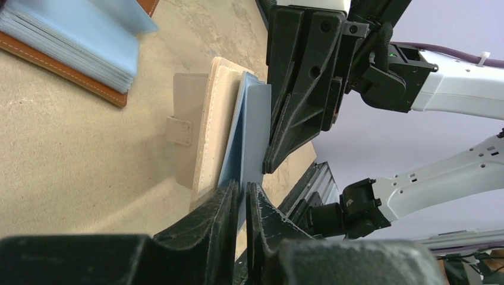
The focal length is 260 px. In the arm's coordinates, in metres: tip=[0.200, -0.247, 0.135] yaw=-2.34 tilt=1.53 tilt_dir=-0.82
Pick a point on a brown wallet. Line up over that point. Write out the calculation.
Brown wallet: pixel (54, 68)
Spot straight below the gripper: (119, 229)
Offset right in the image ≈ -0.097 m
Offset up in the image ≈ 0.093 m
Image right, in the arm's axes = (cos(yaw), sin(yaw)) = (cos(-2.34), sin(-2.34)) = (-0.696, -0.718)
Image up, in the arm's axes = (-sin(yaw), cos(yaw)) = (0.718, -0.696)
Move = offset right * image right + offset up * image up = -0.097 * (-0.696, -0.718) + 0.093 * (0.718, -0.696) = (0.134, 0.005) m
New position = tip + move = (0.200, -0.247) + (0.134, 0.005) = (0.334, -0.242) m
Length of the move = sqrt(0.134^2 + 0.005^2) = 0.134 m
Lined up already (within 0.02 m)? 0.134 >= 0.02, so no
